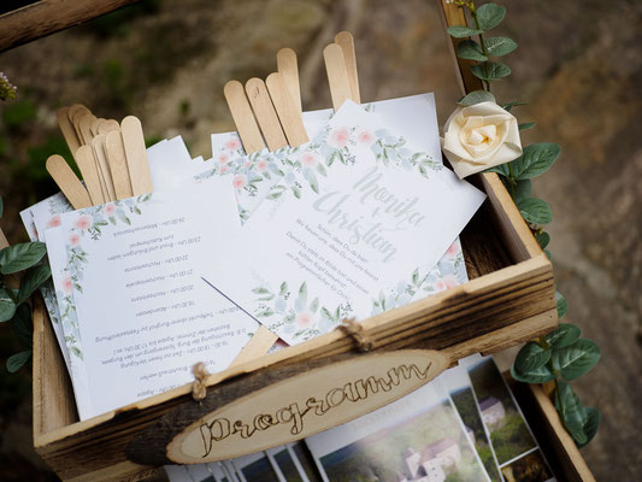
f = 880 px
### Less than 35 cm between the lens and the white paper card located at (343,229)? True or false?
False.

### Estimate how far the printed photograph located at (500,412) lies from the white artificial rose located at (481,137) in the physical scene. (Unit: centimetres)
About 22.2 cm.

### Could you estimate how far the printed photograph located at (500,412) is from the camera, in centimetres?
About 68.9 cm.

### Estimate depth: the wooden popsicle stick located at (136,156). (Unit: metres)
About 0.647 m.

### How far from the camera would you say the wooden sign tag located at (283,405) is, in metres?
About 0.553 m.

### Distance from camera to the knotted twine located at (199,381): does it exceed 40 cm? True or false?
True.

